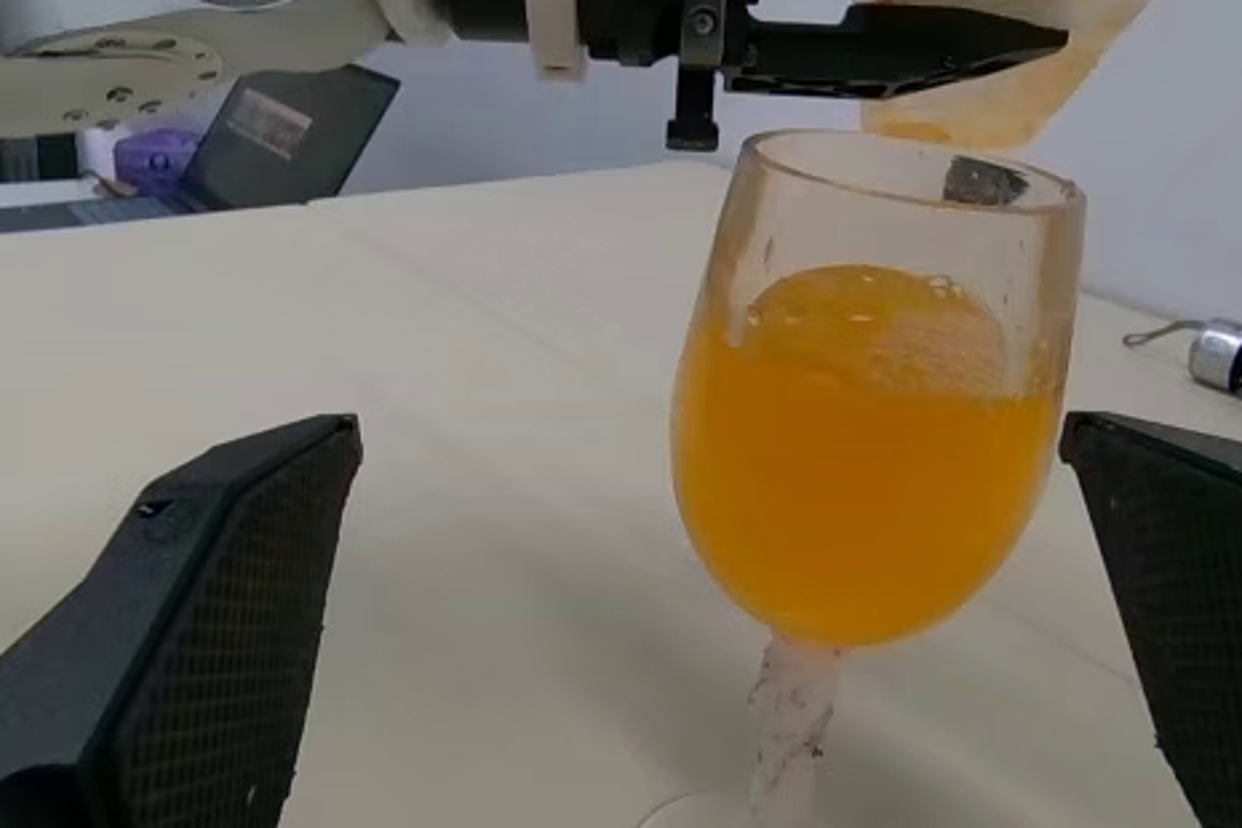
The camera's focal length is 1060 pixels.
Starting from the middle of the photo, should the arm slide left or right to touch the drink located at (861,460)? Return JSON.
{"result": "right"}
If you push the drink located at (861,460) toward the centre of the photo, on which side of it are you, left or right? Return JSON.
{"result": "right"}
